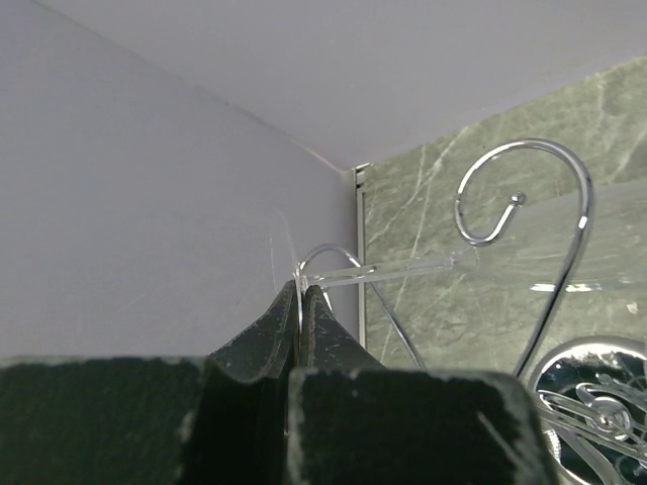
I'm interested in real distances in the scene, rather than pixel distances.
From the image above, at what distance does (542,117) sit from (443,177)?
5.56 inches

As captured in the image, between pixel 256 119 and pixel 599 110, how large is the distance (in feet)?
1.436

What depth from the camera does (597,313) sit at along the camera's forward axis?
39.9 cm

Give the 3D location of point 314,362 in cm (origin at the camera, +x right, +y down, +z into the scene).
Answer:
(-0.1, 2.3, 7.8)

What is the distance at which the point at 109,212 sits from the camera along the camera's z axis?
40.6 cm

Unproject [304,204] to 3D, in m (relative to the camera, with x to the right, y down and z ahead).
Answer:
(-0.027, -0.064, 0.627)

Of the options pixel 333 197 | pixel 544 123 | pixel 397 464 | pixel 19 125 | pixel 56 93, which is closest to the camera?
pixel 397 464

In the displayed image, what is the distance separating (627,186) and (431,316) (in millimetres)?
261

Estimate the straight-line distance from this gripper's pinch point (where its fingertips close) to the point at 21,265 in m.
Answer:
0.322

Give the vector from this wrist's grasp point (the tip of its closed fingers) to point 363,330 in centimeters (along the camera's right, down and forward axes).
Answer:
(6.9, 11.3, 45.2)

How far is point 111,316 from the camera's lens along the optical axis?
38.6 cm

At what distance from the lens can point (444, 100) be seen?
530mm

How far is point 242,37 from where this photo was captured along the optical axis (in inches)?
17.53

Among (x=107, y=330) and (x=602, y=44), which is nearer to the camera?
(x=107, y=330)

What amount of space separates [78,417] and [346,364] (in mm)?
53

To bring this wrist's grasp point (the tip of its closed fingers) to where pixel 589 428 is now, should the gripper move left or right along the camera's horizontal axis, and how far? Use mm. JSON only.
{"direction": "right", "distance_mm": 255}

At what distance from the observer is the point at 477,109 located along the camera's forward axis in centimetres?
53.7

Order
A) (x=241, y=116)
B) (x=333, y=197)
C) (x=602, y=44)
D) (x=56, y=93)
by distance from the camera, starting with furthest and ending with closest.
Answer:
(x=333, y=197)
(x=241, y=116)
(x=602, y=44)
(x=56, y=93)

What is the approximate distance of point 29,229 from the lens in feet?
1.157

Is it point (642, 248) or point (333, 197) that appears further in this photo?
point (333, 197)

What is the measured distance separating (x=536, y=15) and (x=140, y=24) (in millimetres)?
421

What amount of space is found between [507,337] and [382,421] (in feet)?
1.576

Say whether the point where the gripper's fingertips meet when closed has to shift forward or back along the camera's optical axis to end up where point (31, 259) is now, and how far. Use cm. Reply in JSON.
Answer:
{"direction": "forward", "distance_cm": 20.0}

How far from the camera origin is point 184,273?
0.452 meters

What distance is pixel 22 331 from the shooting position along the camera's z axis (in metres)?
0.333

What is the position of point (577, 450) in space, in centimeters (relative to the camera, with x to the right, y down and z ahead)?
(24.0, 19.2, 36.7)
